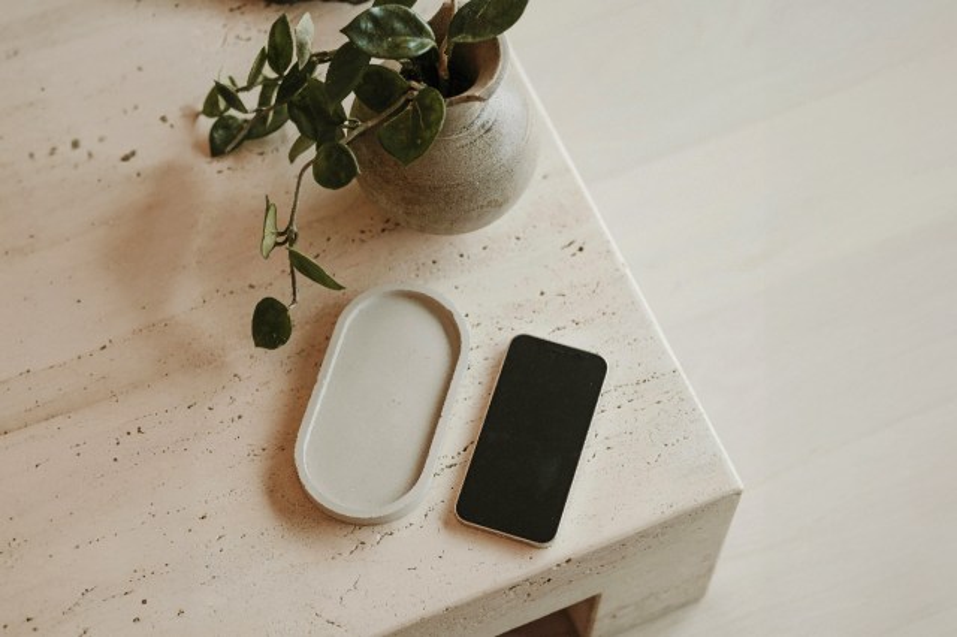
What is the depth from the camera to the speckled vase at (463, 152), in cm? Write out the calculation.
Opposite edges: (378, 207), (522, 79)
Physical span across the line of sight ~ 14.8 cm
Apparent span = sqrt((522 - 378)**2 + (207 - 79)**2) = 193 px
Focal length ~ 1160 px
Depth = focal length * physical span / apparent span = 1160 * 14.8 / 193 = 89.0 cm
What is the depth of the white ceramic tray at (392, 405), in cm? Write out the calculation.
Opposite edges: (414, 288), (344, 521)
Physical span across the line of sight ~ 19.3 cm
Apparent span = sqrt((414 - 344)**2 + (521 - 288)**2) = 243 px
Depth = focal length * physical span / apparent span = 1160 * 19.3 / 243 = 92.1 cm
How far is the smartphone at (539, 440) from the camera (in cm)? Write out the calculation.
Opposite edges: (560, 343), (501, 536)
Physical span across the line of sight ~ 15.6 cm
Apparent span = sqrt((560 - 501)**2 + (536 - 343)**2) = 202 px
Depth = focal length * physical span / apparent span = 1160 * 15.6 / 202 = 89.6 cm
